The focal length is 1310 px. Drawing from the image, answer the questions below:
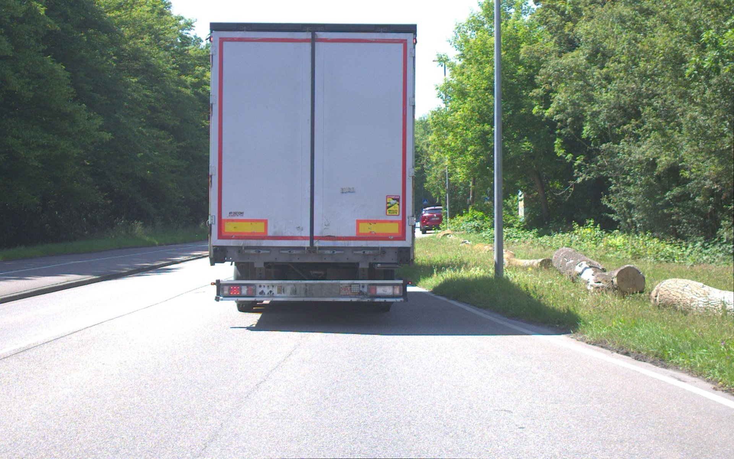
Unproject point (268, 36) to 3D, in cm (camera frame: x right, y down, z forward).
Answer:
(-114, -224, 1568)

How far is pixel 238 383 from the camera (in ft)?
37.1

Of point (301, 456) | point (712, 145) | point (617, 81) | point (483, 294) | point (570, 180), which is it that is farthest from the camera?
point (570, 180)

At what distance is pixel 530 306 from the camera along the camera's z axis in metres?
18.4

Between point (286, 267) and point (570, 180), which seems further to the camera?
point (570, 180)

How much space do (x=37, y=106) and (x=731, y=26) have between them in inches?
1063

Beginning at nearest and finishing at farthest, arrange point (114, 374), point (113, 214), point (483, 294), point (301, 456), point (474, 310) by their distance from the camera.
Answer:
point (301, 456) → point (114, 374) → point (474, 310) → point (483, 294) → point (113, 214)

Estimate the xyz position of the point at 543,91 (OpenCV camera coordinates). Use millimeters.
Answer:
(6625, -4872, 48373)

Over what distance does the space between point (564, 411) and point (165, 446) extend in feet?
10.1

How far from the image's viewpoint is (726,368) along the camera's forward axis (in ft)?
36.8

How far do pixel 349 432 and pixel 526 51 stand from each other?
1762 inches

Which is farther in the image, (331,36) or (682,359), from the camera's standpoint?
(331,36)

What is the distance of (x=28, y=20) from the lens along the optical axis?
146 ft

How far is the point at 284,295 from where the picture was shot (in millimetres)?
16097

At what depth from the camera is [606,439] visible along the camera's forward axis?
8.58m

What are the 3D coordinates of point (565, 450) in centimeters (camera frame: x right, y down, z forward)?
(126, 140, 822)

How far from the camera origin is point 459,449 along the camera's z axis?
27.4 feet

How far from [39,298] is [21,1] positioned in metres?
18.6

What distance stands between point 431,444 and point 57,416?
9.59 feet

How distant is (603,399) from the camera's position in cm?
1050

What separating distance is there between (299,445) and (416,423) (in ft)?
3.92

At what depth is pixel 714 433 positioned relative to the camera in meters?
8.76

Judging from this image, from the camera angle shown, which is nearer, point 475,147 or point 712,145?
point 712,145
